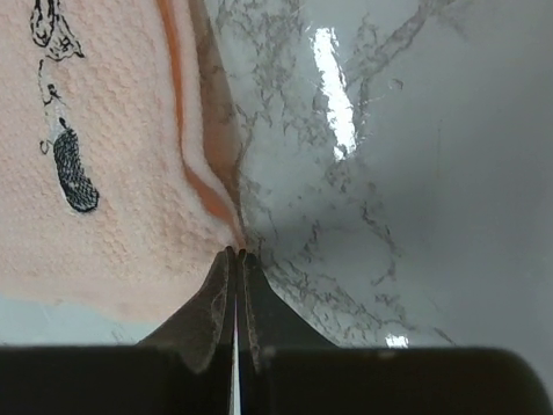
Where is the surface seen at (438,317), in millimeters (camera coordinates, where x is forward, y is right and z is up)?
(130, 45, -30)

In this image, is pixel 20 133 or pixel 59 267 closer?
pixel 20 133

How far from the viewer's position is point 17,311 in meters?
0.254

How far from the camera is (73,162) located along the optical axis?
0.553 ft

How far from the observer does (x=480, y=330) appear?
12.5cm

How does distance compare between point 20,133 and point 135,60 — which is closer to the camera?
point 135,60

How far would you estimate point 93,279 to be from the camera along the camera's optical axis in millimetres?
193

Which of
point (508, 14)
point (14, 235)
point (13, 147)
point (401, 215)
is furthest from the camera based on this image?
point (14, 235)

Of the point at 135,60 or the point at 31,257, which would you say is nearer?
the point at 135,60

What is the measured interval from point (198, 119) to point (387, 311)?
8.0 centimetres

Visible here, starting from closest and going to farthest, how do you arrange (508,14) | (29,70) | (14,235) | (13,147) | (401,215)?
1. (508,14)
2. (401,215)
3. (29,70)
4. (13,147)
5. (14,235)

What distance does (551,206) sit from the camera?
105mm

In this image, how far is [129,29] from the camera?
13.1 centimetres

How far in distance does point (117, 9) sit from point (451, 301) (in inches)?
4.98

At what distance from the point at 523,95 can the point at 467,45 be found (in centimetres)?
1.6

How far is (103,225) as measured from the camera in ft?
0.568

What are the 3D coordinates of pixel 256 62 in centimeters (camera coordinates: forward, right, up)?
(12.3, -0.5, 4.0)

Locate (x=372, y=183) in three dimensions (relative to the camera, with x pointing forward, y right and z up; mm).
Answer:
(122, 25, 6)

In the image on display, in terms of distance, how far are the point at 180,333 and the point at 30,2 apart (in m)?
0.129

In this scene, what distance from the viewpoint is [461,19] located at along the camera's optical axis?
9.7cm

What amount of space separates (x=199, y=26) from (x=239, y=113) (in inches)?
1.05

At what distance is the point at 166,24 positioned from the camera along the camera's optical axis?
0.125m
